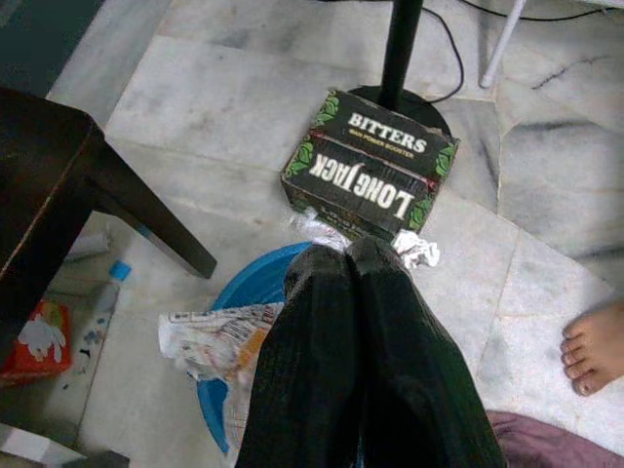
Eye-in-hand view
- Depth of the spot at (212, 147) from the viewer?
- 80.2 centimetres
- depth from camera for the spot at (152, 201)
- 46.7 centimetres
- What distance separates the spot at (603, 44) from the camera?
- 88.0 centimetres
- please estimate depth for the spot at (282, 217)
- 74.9 centimetres
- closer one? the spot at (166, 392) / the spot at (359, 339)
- the spot at (359, 339)
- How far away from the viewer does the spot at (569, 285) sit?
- 70.2 centimetres
